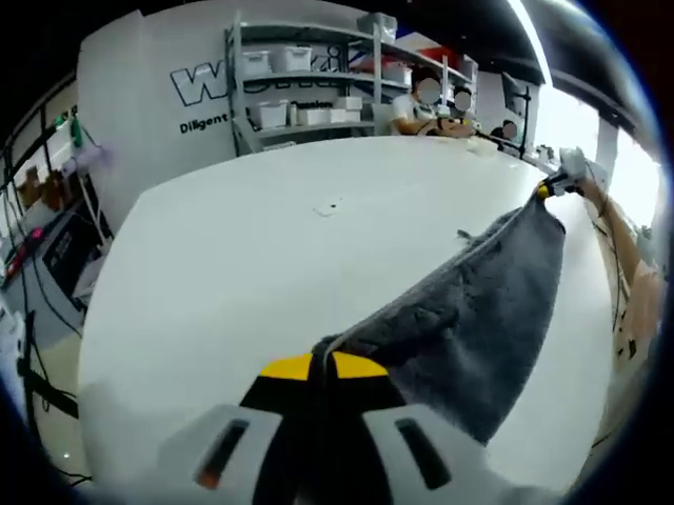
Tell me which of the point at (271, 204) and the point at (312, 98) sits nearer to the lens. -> point at (271, 204)
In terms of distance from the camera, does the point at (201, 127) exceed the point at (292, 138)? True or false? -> false
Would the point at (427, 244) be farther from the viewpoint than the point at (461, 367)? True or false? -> true
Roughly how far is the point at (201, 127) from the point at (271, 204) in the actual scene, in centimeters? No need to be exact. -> 217
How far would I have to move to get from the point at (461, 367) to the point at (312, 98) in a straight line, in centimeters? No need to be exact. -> 289
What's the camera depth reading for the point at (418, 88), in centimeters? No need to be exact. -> 119
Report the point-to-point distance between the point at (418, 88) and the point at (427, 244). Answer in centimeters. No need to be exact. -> 156
